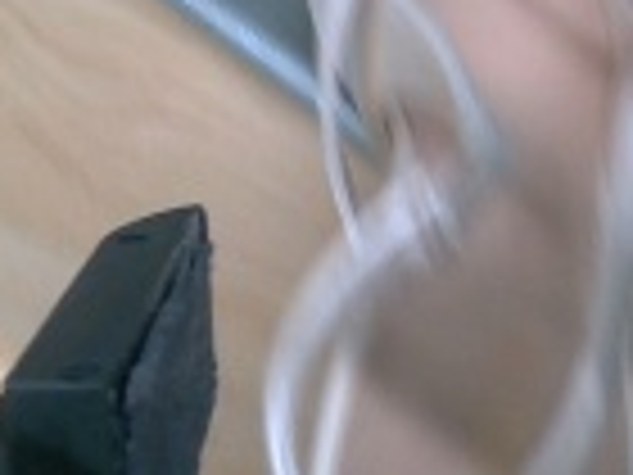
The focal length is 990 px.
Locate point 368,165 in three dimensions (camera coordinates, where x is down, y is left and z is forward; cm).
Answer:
(-1.7, -1.2, 22.9)

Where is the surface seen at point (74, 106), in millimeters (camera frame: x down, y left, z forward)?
(-30, 56, 229)

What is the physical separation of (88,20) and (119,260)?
0.528 feet

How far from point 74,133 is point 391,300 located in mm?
81

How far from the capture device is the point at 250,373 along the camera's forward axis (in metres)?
0.21

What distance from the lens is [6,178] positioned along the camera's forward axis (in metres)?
0.22

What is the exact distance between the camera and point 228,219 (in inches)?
8.74

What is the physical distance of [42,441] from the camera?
71 millimetres

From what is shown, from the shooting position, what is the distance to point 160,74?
23.4cm

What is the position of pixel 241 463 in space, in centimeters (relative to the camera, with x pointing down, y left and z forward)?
(4.6, 1.5, 20.3)

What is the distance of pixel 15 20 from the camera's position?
0.776 ft

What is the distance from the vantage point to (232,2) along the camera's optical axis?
0.24 metres

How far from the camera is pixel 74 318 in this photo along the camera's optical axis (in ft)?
0.26

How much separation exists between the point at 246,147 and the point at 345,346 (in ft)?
0.17

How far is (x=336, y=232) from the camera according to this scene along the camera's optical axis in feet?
0.73

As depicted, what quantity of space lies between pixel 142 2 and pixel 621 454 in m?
0.15
